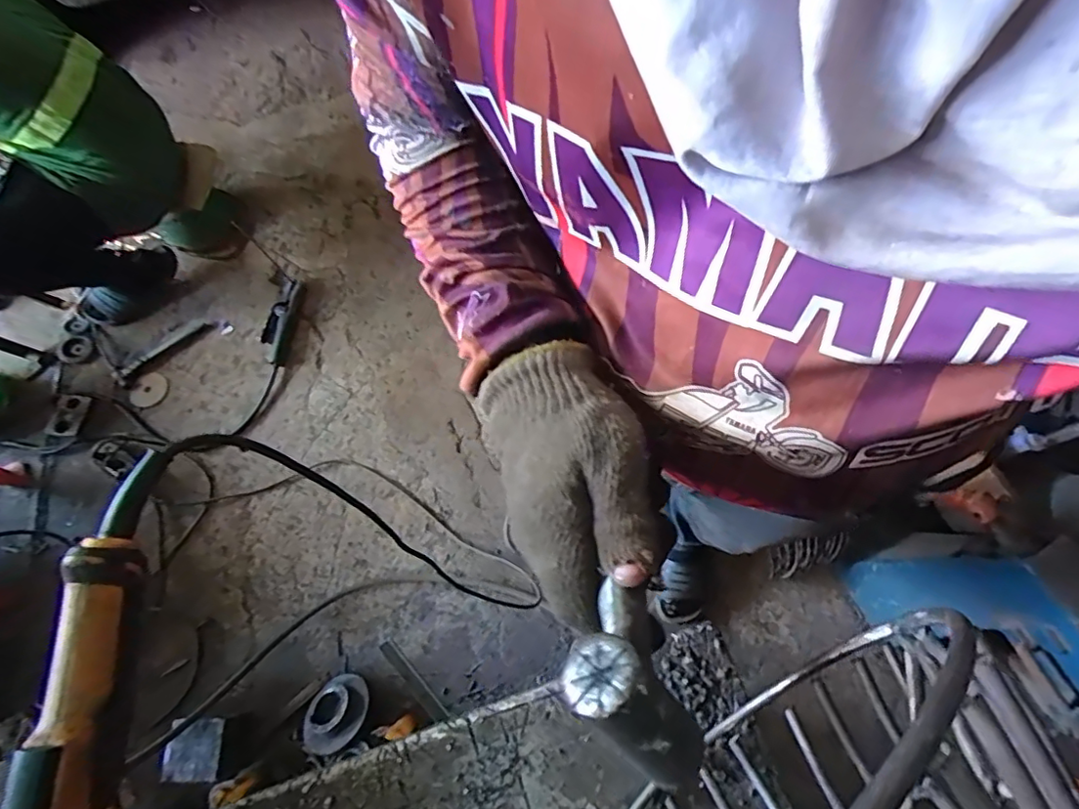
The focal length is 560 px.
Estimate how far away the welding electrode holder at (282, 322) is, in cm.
139.5
